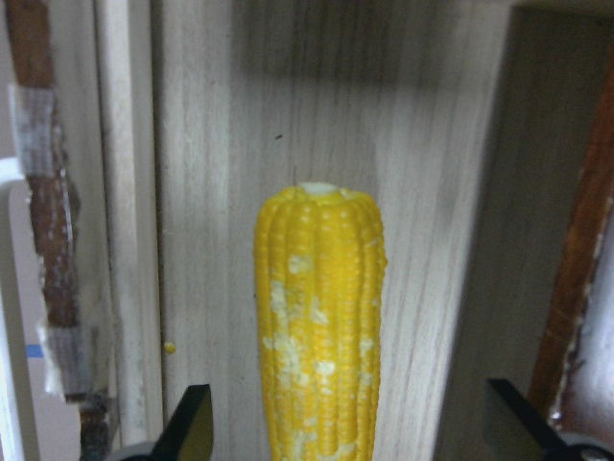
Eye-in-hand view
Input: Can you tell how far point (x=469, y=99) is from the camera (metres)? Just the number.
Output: 0.193
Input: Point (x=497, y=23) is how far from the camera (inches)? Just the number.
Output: 7.3
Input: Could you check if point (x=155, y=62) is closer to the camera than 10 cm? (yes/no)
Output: no
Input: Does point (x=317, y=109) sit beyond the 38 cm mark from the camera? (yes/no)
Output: no
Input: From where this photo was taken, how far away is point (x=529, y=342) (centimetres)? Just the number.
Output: 23.3
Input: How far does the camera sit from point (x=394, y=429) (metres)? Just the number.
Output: 0.236
